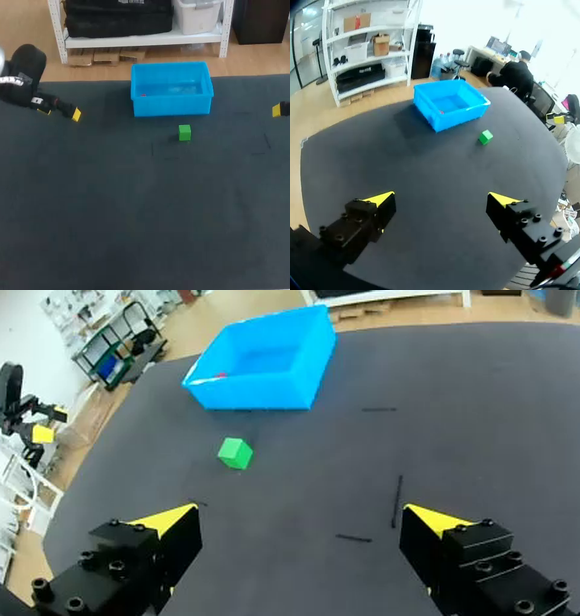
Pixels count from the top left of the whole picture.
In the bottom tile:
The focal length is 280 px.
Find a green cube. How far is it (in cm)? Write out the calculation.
Position in the image: (233, 452)
Edges: (220, 445), (250, 460)
Apparent size = sqrt((250 - 220)**2 + (460 - 445)**2) = 34 px
Real size ~ 4.5 cm
Depth = focal length * real size / apparent size = 280 * 4.5 / 34 = 37.1 cm
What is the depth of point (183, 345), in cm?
275.0
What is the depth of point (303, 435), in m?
0.366
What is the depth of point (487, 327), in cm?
36.1
